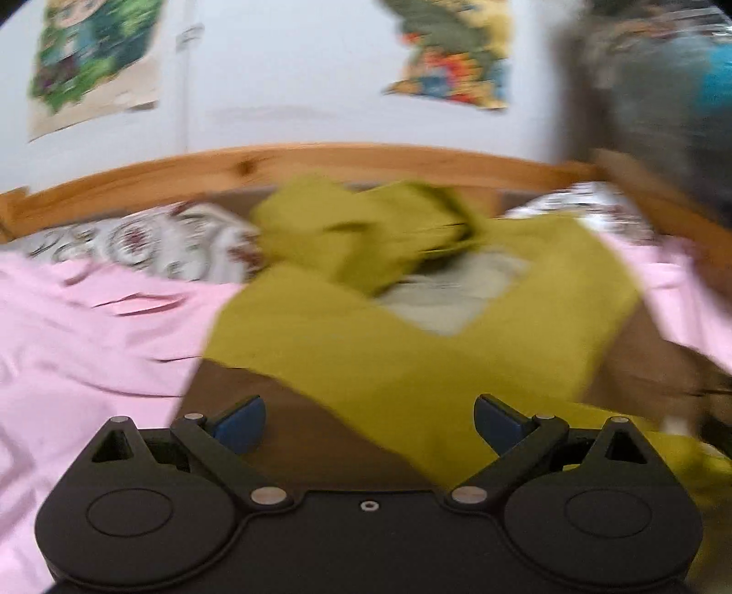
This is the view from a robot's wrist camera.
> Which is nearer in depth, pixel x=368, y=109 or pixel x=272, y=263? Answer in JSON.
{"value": "pixel x=272, y=263"}
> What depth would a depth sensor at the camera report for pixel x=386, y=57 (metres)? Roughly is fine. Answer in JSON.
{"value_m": 0.43}
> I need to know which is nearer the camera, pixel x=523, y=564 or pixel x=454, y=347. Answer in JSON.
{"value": "pixel x=523, y=564"}
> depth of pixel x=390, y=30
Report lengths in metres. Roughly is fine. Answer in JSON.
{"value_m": 0.41}
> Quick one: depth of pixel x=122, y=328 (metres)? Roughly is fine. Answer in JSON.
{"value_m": 0.24}
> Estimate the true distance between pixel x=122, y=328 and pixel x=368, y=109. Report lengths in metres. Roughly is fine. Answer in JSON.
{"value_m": 0.46}
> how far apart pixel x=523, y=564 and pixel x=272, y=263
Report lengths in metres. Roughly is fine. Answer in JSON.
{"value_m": 0.31}
